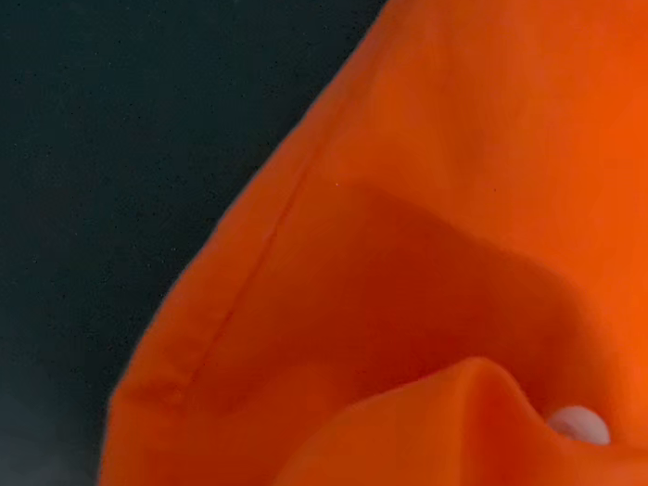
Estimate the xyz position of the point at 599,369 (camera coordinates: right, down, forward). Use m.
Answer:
(0.058, 0.025, 0.121)

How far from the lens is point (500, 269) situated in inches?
4.67

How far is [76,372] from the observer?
0.378 ft

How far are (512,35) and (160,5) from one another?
60 mm

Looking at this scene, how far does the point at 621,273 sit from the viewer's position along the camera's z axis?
0.399ft

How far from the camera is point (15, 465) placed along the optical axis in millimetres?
114

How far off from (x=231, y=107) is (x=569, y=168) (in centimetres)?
6.4

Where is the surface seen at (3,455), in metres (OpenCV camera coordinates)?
(-0.055, 0.035, 0.114)

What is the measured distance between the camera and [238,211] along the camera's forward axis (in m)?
0.115

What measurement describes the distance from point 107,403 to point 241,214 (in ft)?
0.132

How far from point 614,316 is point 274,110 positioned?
0.077 m

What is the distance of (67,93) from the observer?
0.114 metres

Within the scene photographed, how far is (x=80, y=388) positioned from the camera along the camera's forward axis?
0.115 metres

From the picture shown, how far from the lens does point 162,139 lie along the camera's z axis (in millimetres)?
116

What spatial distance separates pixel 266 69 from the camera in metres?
0.118

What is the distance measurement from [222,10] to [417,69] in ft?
0.112

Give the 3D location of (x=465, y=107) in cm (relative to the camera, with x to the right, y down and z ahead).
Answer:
(2.7, -2.3, 11.6)

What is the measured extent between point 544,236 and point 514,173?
0.043 feet
